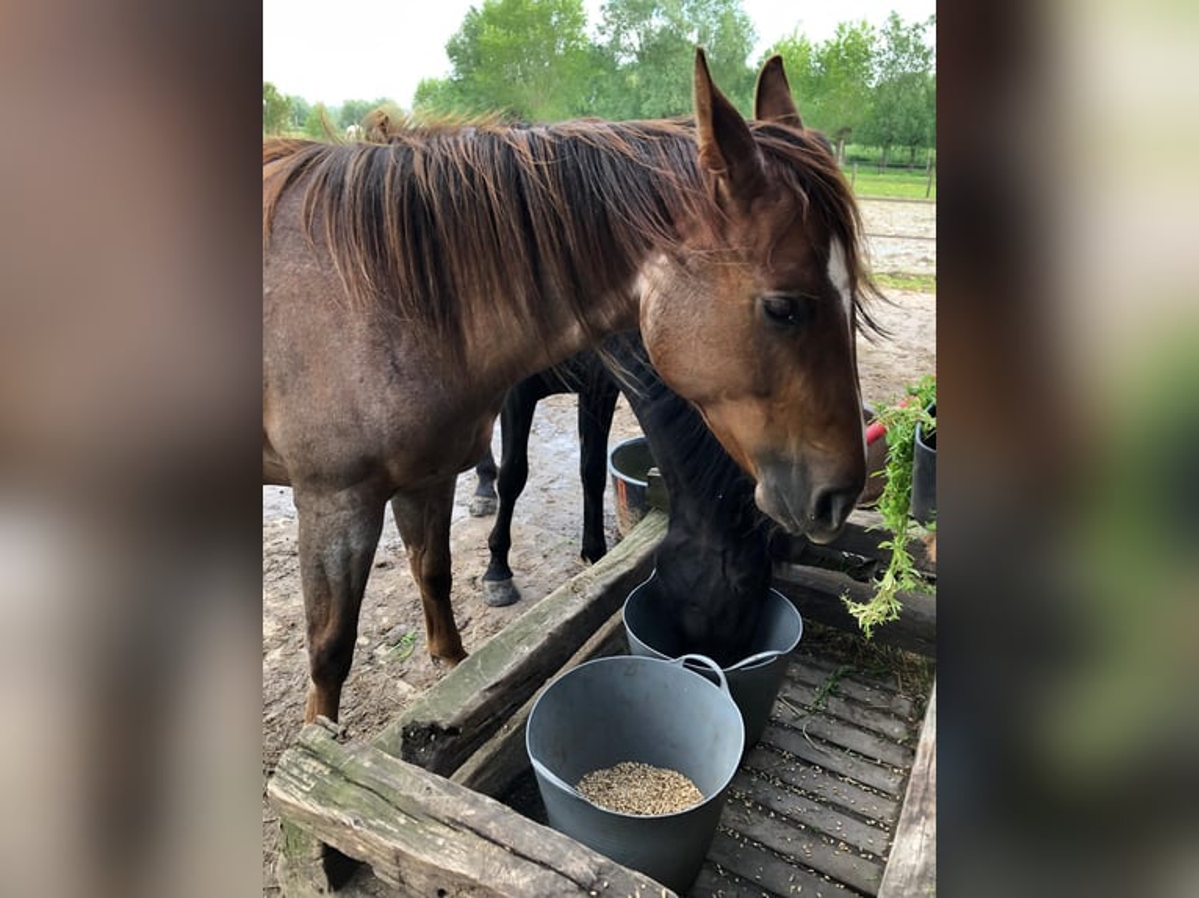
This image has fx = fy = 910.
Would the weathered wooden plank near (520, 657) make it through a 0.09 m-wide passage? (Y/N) N
